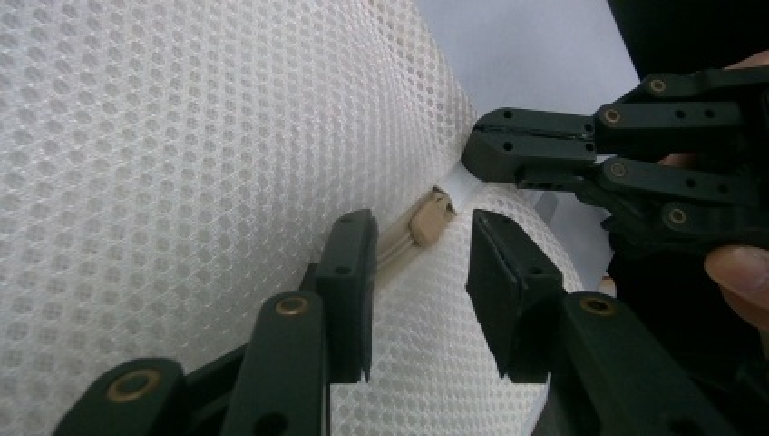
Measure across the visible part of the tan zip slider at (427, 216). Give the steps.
True span ≈ 1.1 cm
Endpoints: (418, 209), (443, 228)
Apparent span = √((443 − 418)² + (228 − 209)²) = 31 px
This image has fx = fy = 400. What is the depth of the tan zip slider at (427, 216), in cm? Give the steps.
Depth = focal length × true span / apparent span = 400 × 1.1 / 31 = 14.2 cm
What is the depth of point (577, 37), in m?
0.243
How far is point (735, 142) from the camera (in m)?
0.128
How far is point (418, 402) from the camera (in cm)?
12.1
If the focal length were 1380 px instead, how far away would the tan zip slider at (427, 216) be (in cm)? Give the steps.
Depth = focal length × true span / apparent span = 1380 × 1.1 / 31 = 49.0 cm
